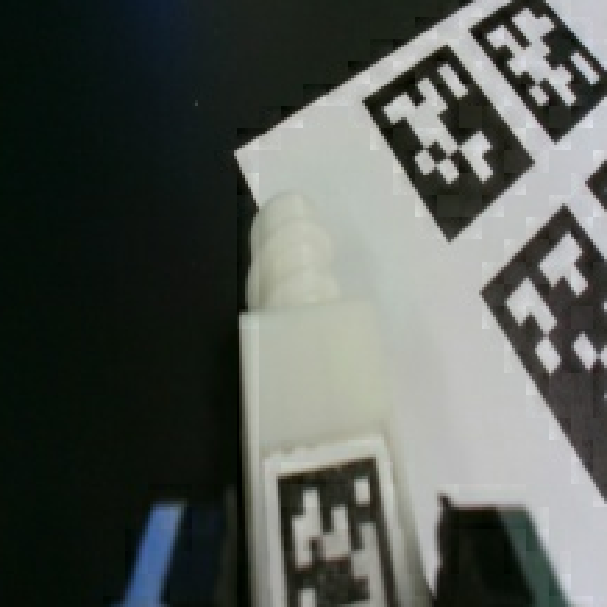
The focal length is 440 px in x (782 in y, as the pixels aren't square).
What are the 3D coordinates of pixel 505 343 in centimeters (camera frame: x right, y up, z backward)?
(6.3, -0.7, -13.7)

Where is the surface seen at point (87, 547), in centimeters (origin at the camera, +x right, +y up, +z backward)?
(-5.1, -3.2, -10.5)

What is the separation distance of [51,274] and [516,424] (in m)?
0.138

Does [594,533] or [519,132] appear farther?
[519,132]

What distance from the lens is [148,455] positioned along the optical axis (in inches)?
4.50

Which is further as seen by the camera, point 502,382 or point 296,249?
point 502,382

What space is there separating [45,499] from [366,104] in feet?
0.424

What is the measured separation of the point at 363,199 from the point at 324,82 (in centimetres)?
3.8

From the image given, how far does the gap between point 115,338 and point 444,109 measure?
0.130 metres

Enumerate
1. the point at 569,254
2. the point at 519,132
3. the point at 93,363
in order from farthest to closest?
1. the point at 519,132
2. the point at 569,254
3. the point at 93,363

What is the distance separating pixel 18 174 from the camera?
144mm

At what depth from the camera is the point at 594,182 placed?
16.8cm

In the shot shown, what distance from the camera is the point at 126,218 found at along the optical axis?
14.1cm

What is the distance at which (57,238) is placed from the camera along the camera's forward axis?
13.6 cm

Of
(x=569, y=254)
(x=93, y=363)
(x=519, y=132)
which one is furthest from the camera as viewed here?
(x=519, y=132)

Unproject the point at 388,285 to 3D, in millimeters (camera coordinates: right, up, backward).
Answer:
(27, 3, -141)

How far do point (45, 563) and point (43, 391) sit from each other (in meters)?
0.028

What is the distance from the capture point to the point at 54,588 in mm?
101

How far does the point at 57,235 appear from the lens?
0.449ft

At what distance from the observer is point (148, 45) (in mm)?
173

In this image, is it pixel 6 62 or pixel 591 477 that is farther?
pixel 6 62

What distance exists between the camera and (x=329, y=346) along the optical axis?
0.305 feet
